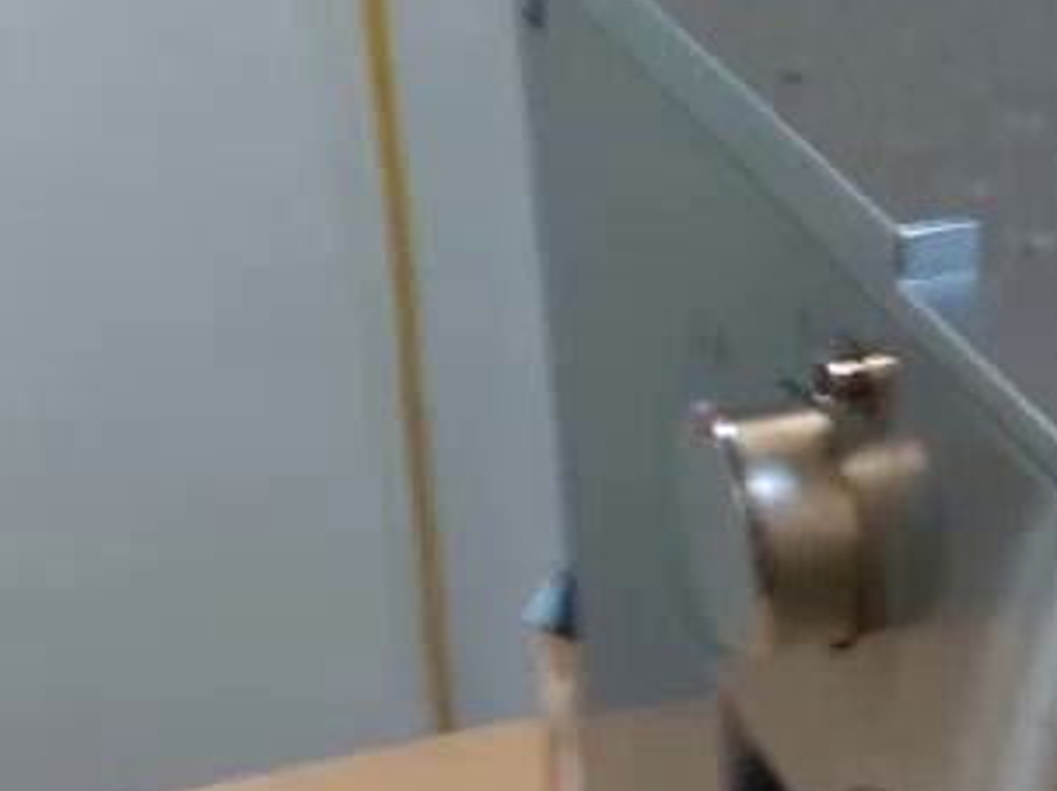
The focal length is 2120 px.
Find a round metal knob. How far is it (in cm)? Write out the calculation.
Pixel: (771, 523)
Edge pixels: (761, 418), (785, 645)
Span in pixels = sqrt((785 - 761)^2 + (645 - 418)^2) = 228 px
Actual span: about 3.2 cm
Distance from the camera = focal length * actual span / span in pixels = 2120 * 3.2 / 228 = 29.8 cm
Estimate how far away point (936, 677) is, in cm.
27.0
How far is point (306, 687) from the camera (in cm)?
122.9
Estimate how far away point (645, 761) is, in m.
0.43
